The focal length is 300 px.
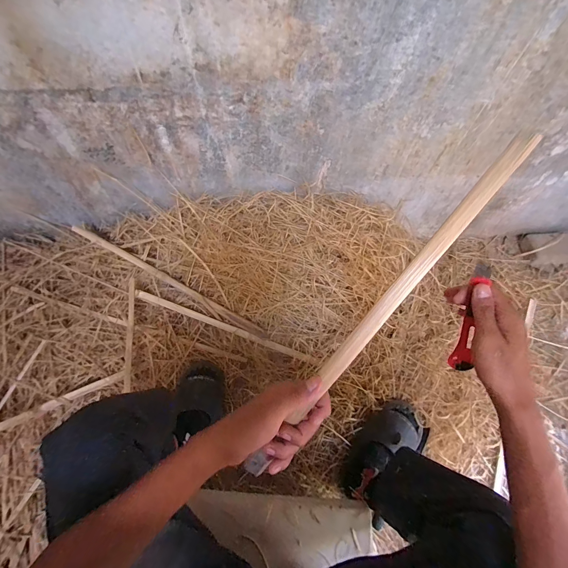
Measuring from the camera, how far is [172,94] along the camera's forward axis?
640 mm

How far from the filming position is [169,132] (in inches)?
28.34

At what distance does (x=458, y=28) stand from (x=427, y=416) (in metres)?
0.878

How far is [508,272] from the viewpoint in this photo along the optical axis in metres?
1.083

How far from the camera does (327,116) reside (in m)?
0.704

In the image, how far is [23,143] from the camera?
72.0 cm

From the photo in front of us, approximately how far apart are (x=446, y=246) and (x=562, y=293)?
1.130m

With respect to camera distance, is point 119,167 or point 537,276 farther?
point 537,276

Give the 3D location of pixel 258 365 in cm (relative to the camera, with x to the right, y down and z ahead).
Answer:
(-7.3, 23.1, 86.0)

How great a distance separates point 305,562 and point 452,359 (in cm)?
48.5

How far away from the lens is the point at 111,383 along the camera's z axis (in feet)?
2.706

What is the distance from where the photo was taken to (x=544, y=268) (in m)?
1.092

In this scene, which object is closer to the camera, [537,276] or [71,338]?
[71,338]

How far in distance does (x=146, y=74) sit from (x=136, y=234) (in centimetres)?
49.1

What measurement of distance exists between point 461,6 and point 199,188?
0.692m

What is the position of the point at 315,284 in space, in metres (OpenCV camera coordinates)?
(0.096, 0.002, 0.916)

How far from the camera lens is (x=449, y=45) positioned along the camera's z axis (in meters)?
0.577

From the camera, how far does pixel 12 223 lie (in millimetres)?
969

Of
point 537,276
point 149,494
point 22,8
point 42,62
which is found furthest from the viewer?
point 537,276

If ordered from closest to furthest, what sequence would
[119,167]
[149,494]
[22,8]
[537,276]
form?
1. [149,494]
2. [22,8]
3. [119,167]
4. [537,276]

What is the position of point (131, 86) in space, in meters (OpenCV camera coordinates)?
(-0.313, -0.405, 0.618)

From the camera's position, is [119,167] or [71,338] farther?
[71,338]

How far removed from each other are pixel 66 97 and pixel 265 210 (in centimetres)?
50.9
